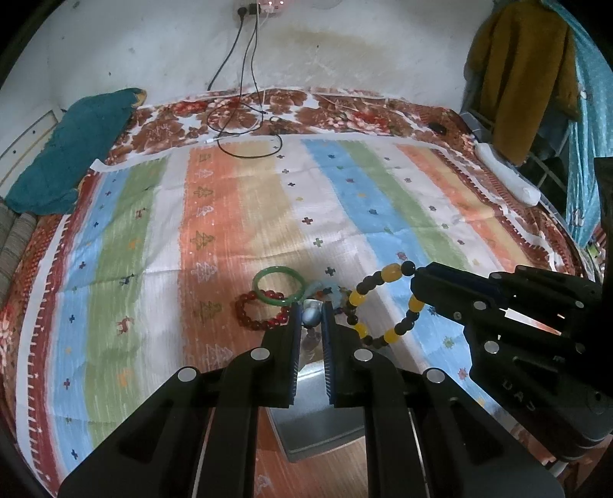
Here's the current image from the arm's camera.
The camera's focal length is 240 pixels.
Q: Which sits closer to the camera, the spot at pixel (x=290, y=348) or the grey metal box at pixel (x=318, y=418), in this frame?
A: the spot at pixel (x=290, y=348)
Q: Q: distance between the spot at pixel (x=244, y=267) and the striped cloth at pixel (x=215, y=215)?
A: 133 millimeters
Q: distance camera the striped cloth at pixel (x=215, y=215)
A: 405 millimeters
